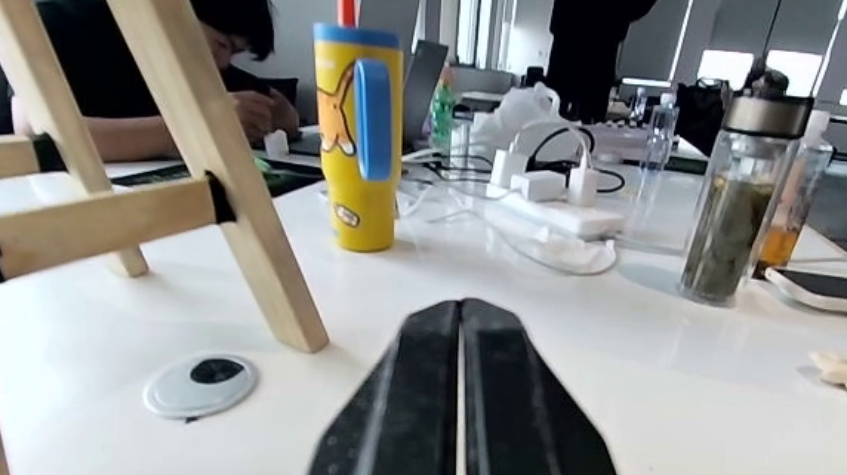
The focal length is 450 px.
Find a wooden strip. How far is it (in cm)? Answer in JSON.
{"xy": [5, 9], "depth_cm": 26.1}
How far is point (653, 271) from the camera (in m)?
0.507
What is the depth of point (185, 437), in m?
0.232
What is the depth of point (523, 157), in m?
0.699
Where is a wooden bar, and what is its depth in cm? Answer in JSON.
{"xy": [54, 236], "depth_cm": 18.4}
